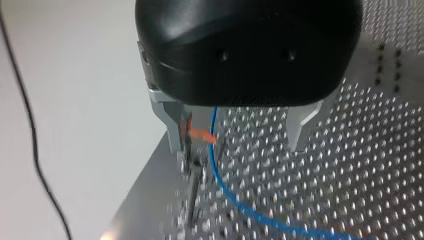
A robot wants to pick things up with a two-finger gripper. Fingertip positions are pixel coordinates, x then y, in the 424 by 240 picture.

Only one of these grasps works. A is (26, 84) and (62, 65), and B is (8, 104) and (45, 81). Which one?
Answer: B

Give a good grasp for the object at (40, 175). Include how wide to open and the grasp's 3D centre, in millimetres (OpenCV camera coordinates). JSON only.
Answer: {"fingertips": [[11, 89], [38, 82]], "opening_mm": 29, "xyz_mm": [-220, -51, 352]}

